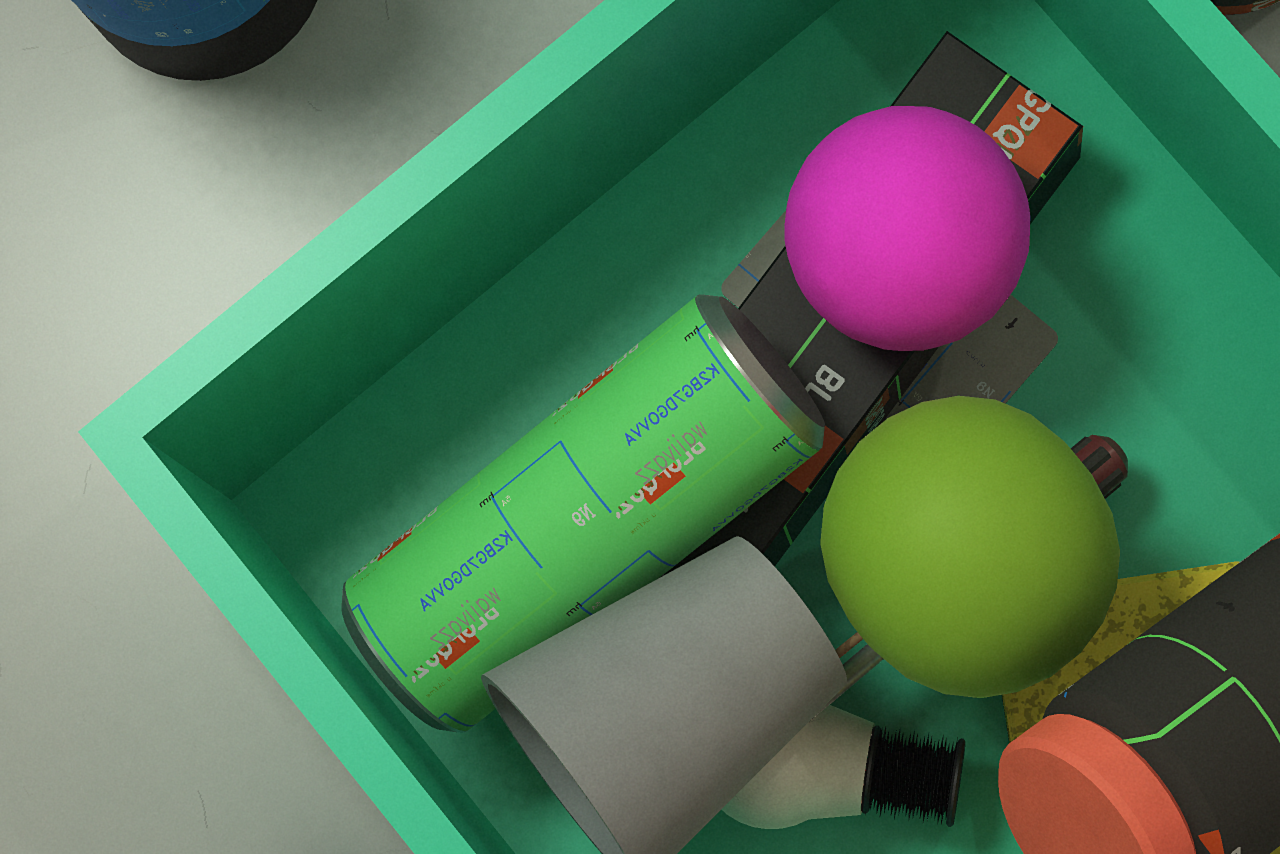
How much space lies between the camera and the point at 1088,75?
3.585 ft

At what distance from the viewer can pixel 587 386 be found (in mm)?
1007

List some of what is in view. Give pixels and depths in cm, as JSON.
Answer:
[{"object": "cup", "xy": [669, 698], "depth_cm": 96.5}, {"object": "bulb", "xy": [849, 775], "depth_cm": 103.2}]

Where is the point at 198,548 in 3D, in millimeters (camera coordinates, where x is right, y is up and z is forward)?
(-115, -32, 975)

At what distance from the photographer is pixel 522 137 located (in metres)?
0.995

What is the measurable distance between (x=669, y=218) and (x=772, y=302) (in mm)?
62

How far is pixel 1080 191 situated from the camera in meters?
1.088

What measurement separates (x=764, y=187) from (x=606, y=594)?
157 mm

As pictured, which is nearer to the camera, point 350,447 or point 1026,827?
point 1026,827

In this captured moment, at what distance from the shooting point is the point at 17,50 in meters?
1.128

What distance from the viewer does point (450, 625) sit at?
99.7 centimetres

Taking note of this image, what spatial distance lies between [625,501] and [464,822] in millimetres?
96

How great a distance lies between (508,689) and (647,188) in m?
0.193

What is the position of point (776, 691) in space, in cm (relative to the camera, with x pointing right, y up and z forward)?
(3.6, -6.9, 97.6)

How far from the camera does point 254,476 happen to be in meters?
1.092

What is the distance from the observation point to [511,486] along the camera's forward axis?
99.8 centimetres

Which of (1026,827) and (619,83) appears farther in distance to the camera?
(619,83)
